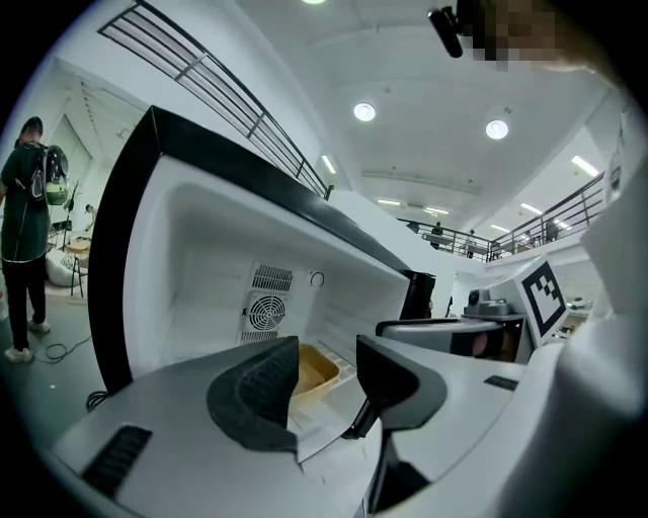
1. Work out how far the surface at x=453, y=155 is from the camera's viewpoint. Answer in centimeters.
The depth is 296.7 cm.
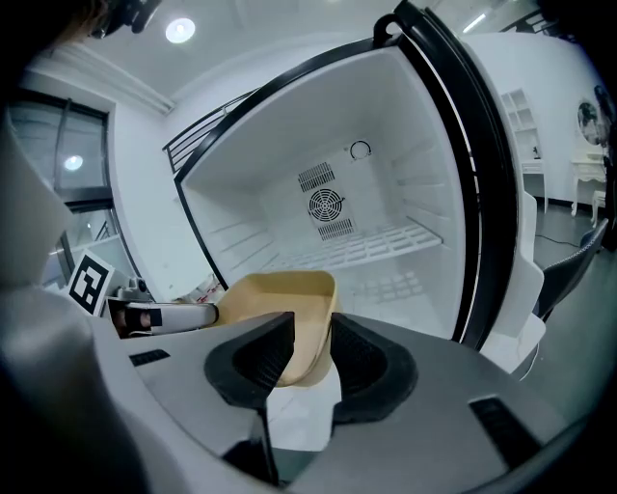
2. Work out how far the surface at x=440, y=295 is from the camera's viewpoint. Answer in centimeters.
The depth is 19.7 cm.
